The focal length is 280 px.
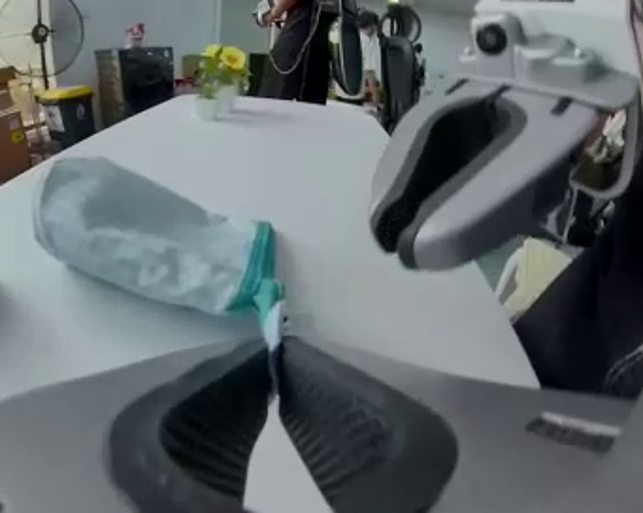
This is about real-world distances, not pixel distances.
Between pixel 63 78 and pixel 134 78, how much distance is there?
75.1 centimetres

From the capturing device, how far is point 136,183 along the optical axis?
0.576 ft

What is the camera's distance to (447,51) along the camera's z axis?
415.2 cm

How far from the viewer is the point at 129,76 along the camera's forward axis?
1.692 meters

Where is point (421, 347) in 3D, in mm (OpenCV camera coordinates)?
(73, 68, 210)

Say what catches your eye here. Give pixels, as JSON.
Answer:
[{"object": "pouch", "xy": [144, 234]}]

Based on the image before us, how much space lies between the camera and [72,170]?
0.148m

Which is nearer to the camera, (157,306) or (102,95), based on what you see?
(157,306)

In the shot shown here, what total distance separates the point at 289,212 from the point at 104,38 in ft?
10.246

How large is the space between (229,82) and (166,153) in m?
0.275

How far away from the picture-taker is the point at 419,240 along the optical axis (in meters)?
0.107

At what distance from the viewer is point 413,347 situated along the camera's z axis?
0.684 feet

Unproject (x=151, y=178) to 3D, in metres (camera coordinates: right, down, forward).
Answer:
(-0.219, -0.097, 0.314)

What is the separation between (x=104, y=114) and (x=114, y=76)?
46.4 cm

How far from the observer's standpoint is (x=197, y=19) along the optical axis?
2514 millimetres

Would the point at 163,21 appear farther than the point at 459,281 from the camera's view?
Yes

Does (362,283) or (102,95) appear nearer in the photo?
(362,283)

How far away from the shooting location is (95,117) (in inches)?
75.61
